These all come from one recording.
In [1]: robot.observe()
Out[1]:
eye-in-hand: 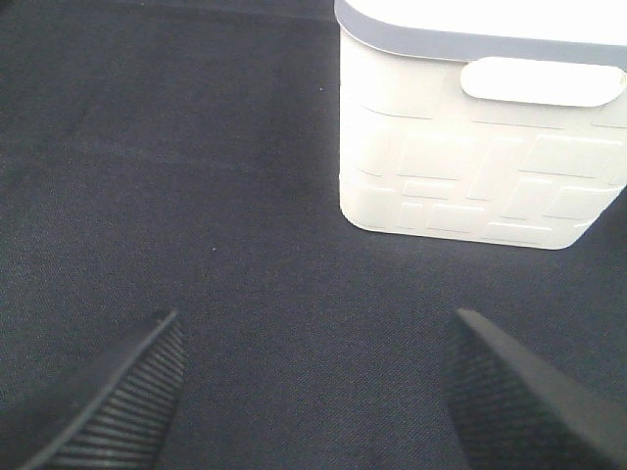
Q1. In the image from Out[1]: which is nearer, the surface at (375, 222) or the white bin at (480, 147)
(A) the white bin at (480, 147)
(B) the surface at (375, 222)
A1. A

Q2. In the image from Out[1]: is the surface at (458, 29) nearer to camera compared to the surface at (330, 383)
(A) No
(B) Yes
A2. B

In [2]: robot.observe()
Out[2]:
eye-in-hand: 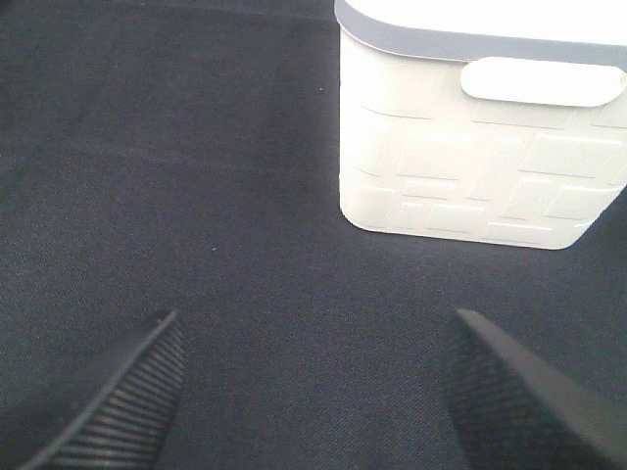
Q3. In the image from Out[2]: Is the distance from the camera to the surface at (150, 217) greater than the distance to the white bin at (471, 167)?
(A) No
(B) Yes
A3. B

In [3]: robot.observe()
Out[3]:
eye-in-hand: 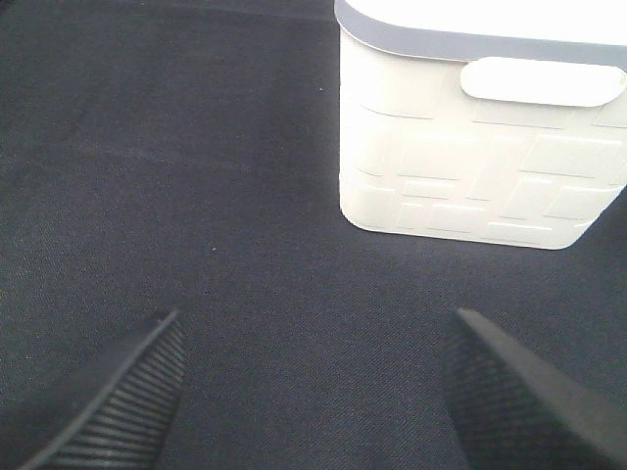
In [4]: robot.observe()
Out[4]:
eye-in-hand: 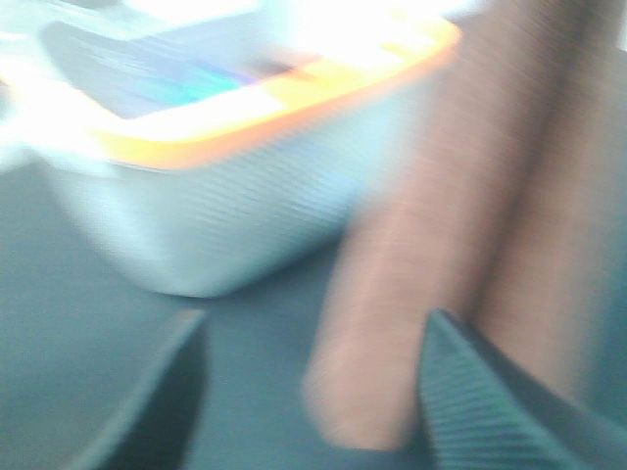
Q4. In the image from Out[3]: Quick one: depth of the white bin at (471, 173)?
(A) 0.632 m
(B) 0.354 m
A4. B

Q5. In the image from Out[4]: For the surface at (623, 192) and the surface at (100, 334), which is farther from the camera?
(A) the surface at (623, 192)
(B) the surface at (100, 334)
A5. A

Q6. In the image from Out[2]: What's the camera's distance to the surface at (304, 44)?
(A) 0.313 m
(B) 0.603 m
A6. B

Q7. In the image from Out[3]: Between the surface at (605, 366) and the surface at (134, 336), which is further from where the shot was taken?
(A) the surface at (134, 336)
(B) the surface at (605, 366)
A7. B

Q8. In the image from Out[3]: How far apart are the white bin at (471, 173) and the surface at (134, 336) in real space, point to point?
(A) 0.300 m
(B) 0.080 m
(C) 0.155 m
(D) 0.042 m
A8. A

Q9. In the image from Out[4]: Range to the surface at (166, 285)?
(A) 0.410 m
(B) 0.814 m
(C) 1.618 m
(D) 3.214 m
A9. A

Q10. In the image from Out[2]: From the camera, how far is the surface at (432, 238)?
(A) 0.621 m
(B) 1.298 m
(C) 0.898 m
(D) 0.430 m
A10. D

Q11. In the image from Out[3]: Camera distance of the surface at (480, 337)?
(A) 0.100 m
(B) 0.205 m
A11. A

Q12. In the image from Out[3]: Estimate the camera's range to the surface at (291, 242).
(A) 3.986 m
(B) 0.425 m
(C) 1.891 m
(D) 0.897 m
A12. B

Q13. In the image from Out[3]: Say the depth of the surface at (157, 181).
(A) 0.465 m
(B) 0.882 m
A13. A

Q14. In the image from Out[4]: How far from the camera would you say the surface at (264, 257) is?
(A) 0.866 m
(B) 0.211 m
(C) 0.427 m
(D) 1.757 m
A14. C

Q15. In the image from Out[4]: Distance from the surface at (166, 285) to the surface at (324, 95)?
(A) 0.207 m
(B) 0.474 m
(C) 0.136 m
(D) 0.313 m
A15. A

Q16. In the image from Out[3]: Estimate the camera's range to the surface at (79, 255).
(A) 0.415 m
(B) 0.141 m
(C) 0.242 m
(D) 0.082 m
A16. A

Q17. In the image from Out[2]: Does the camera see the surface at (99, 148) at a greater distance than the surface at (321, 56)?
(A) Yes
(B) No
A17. B

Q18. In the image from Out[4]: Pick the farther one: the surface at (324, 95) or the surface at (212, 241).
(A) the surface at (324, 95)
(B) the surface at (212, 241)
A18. B

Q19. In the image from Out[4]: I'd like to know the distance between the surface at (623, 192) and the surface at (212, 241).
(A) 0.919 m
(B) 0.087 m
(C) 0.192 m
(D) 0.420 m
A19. D

